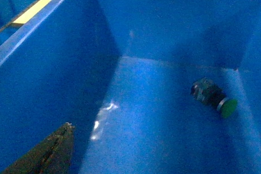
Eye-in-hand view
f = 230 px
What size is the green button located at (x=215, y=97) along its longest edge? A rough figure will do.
approx. 8cm

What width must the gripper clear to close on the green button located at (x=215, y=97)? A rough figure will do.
approx. 4cm

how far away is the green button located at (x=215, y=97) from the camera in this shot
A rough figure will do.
approx. 39cm

